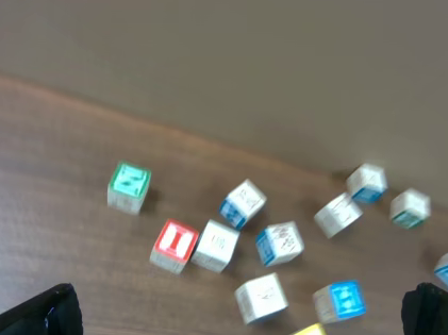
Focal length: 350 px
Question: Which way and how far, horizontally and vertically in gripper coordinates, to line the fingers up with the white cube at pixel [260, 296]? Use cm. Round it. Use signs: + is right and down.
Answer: +1, +14

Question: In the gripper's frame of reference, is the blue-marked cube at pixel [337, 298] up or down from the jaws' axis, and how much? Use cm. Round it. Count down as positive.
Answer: +16

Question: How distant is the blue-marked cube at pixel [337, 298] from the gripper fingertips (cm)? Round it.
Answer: 24

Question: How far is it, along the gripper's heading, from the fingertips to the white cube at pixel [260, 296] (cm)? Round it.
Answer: 15

